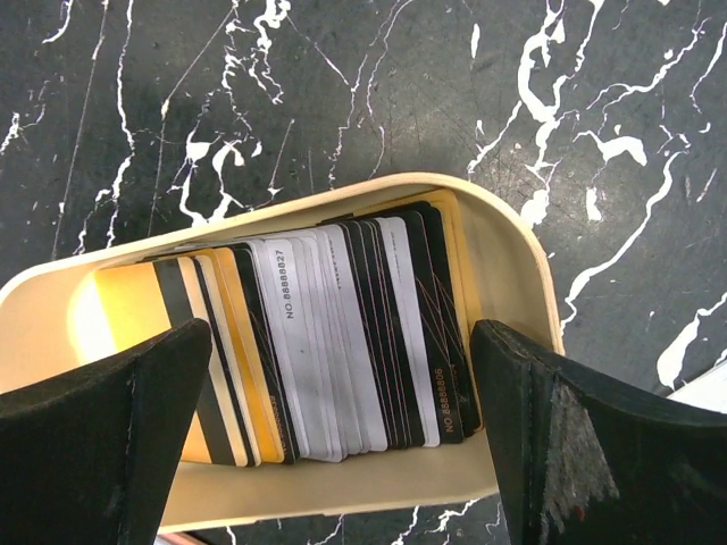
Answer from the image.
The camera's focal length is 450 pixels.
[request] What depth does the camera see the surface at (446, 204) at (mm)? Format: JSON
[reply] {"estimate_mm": 142}
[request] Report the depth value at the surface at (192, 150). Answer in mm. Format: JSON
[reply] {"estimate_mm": 171}
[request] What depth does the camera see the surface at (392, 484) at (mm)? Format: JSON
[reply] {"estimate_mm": 151}
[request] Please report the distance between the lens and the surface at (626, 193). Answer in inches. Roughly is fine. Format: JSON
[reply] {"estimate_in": 6}
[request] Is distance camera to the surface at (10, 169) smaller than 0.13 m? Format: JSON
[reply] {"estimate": false}
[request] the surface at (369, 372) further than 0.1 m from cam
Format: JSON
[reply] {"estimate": true}
